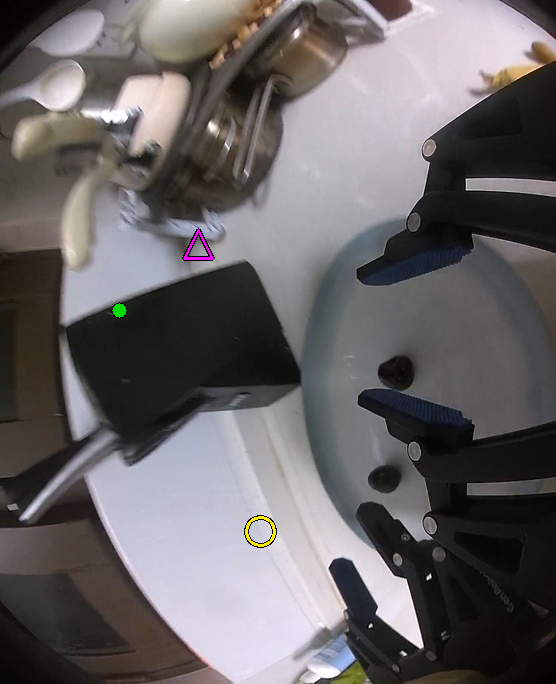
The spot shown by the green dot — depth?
Around 0.188 meters.

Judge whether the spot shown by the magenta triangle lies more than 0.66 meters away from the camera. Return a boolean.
false

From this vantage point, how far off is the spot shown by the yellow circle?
Roughly 0.286 meters.

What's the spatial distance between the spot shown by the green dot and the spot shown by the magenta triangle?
My estimate is 0.245 meters.

